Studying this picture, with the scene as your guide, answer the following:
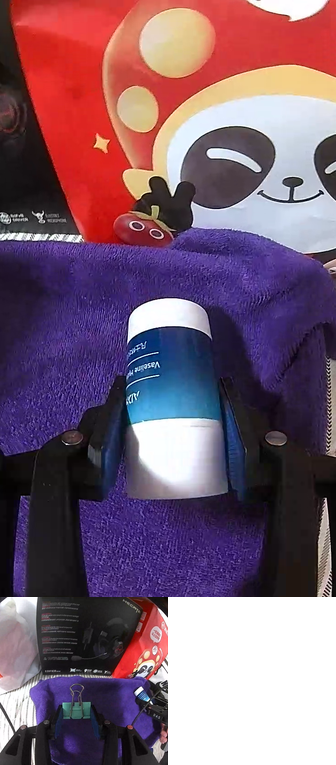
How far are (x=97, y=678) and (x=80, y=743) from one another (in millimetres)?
138

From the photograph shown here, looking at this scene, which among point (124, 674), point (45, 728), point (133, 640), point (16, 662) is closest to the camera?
point (45, 728)

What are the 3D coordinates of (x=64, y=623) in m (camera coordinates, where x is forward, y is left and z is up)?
(0.109, 0.030, 0.100)

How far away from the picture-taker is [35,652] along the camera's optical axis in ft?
0.471

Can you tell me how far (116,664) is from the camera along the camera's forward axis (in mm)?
214

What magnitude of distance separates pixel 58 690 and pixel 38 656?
10.1 cm

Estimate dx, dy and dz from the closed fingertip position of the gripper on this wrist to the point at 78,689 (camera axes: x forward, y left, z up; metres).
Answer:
(0.037, -0.002, 0.027)

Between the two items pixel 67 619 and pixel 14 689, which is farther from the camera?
pixel 14 689

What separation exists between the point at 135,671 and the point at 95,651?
0.151m

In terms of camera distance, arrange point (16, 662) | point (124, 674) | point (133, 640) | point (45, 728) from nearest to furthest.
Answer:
point (45, 728) → point (16, 662) → point (133, 640) → point (124, 674)

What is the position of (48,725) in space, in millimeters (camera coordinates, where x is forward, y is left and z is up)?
(63, 34, -43)

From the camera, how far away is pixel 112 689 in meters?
0.198

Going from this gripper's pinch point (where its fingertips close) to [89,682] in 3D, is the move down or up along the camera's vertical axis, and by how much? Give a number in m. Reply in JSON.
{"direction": "up", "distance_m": 0.041}

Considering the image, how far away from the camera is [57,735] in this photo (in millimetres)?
63

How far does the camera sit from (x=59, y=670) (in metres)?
0.192

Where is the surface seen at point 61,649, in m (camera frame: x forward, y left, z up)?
(0.149, 0.046, 0.065)

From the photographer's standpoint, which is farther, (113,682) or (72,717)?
(113,682)

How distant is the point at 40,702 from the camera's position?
0.116 m

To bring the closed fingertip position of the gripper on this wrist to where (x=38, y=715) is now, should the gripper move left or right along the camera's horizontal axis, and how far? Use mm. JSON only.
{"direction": "left", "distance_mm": 60}

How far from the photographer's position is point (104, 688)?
18.7 centimetres

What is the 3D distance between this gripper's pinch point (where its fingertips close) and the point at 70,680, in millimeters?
56

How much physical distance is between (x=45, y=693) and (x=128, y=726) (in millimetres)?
135

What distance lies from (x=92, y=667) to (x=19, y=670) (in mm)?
175

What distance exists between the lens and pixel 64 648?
148 mm

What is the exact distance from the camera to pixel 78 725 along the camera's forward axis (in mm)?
133

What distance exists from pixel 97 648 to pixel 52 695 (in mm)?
136

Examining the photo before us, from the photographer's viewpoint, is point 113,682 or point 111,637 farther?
point 113,682
